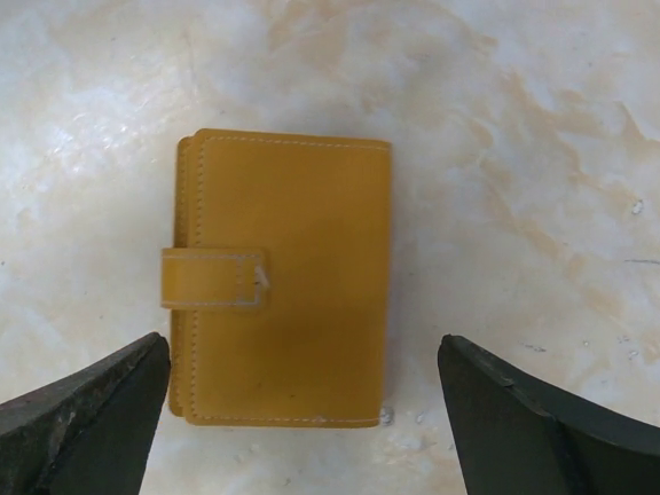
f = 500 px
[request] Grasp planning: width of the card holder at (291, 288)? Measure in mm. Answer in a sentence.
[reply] To fit around the card holder at (291, 288), the fingers should spread 80 mm.
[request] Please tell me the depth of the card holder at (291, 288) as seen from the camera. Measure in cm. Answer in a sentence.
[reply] The estimated depth of the card holder at (291, 288) from the camera is 17.4 cm.
